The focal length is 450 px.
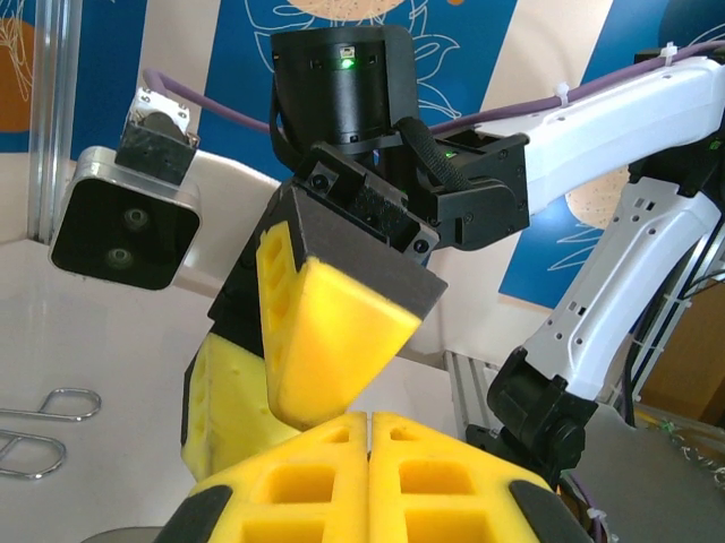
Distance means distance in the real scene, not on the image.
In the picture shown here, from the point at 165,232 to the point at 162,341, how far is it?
1.440ft

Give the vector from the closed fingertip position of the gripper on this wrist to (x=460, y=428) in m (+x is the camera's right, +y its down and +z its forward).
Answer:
(0.120, 0.163, 0.463)

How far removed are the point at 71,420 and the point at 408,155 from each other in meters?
0.376

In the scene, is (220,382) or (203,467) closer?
(203,467)

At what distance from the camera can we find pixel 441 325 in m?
0.752

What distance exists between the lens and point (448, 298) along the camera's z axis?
29.06 inches

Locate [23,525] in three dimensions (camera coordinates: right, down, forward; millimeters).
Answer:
(-230, 172, 299)

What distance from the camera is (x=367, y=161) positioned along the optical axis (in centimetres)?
22.8

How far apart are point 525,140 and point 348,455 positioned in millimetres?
237

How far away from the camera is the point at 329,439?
0.263ft

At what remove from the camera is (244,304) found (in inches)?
6.85

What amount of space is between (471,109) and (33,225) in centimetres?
74.9

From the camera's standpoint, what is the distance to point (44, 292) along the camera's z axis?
0.576 m

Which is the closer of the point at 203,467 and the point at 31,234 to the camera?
the point at 203,467

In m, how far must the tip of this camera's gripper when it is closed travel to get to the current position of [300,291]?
0.036

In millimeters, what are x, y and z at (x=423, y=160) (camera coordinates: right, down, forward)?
(31, -58, 233)

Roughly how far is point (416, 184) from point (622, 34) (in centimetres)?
58.4

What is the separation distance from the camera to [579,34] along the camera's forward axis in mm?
628

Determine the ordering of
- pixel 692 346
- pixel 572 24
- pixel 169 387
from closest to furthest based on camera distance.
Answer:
pixel 169 387, pixel 572 24, pixel 692 346

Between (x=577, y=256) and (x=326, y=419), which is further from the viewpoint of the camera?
(x=577, y=256)

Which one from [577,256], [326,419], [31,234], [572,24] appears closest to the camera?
[326,419]

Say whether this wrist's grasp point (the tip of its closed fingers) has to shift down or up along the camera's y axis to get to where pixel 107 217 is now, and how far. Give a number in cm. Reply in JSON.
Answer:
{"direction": "up", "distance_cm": 5.3}

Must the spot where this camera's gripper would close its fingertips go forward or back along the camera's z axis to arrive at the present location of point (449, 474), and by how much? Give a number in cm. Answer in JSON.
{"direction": "back", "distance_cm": 2.2}

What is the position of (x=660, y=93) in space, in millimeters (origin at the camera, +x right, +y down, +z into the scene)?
(202, -121, 300)

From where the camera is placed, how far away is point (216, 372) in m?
0.147

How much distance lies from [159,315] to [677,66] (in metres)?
0.619

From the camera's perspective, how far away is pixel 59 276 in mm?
625
